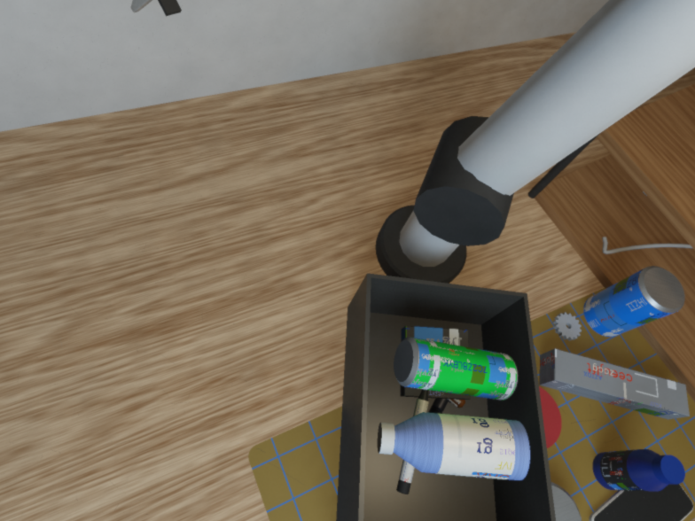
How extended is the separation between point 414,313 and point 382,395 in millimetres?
118

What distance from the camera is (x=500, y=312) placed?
2.024 ft

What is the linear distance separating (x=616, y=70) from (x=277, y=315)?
0.458m

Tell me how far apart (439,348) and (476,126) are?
0.811 ft

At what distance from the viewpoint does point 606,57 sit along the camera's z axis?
13.08 inches

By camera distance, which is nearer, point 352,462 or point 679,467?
point 352,462

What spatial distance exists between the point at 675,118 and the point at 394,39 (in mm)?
453

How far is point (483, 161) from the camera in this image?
459mm

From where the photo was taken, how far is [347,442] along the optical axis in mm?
522

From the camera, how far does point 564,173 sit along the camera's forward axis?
2.724 ft

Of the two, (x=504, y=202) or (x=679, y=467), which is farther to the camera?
(x=679, y=467)

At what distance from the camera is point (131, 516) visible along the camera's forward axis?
49.8 centimetres

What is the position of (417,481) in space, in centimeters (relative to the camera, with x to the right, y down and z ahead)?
(8.4, 26.7, 56.4)

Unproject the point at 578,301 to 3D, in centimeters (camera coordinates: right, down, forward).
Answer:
(35.7, 6.4, 72.0)

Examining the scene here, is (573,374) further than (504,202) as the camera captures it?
Yes

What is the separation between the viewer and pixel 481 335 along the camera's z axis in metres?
0.662

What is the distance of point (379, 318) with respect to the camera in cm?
64.3
